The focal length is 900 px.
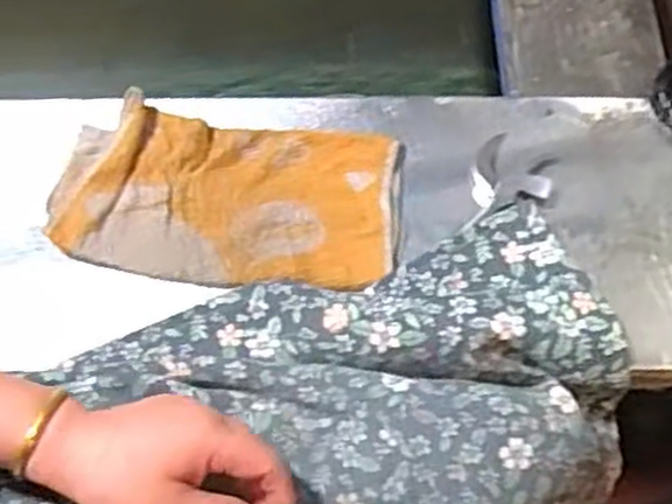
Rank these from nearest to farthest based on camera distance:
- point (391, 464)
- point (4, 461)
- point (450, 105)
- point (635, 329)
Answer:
point (4, 461) → point (391, 464) → point (635, 329) → point (450, 105)

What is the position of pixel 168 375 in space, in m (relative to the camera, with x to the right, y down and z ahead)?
(-0.107, 0.078, 0.570)

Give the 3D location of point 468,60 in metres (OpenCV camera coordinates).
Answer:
(0.109, -0.158, 0.745)

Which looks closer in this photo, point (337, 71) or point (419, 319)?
point (419, 319)

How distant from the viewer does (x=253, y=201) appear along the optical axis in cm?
67.4

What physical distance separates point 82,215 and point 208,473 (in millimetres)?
242

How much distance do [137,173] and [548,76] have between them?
336 millimetres

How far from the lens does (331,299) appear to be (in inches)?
23.84

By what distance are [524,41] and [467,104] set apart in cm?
8.9

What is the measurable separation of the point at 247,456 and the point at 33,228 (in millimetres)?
285

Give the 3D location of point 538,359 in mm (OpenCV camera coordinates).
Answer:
(134, 71, 599)

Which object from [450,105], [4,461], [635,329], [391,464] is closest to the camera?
[4,461]

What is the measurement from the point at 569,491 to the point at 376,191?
9.75 inches

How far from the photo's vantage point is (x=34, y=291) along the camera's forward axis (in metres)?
0.674

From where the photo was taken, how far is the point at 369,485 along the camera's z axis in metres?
0.547

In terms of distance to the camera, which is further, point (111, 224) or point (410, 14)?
point (410, 14)

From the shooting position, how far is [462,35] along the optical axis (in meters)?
0.753

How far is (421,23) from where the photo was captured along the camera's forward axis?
2.500 feet

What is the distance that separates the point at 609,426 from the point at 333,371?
0.219 metres

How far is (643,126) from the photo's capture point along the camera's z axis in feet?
2.311

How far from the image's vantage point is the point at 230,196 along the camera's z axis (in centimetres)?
67.3

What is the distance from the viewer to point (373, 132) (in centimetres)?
68.7

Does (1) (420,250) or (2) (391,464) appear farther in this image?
(1) (420,250)
